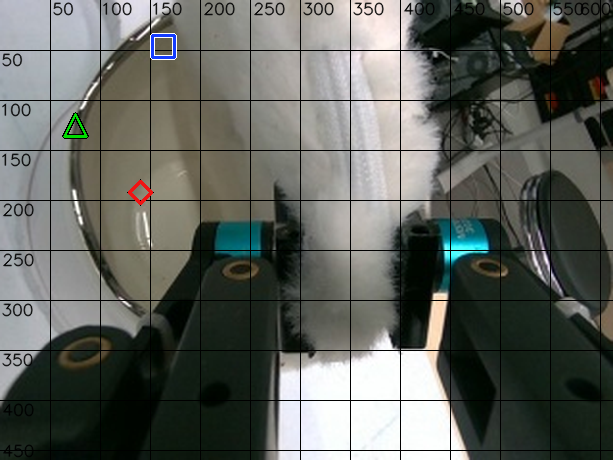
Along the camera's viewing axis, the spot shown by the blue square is 15cm out.
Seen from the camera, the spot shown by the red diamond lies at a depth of 19cm.
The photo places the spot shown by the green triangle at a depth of 13cm.
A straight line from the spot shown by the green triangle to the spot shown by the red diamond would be 6cm long.
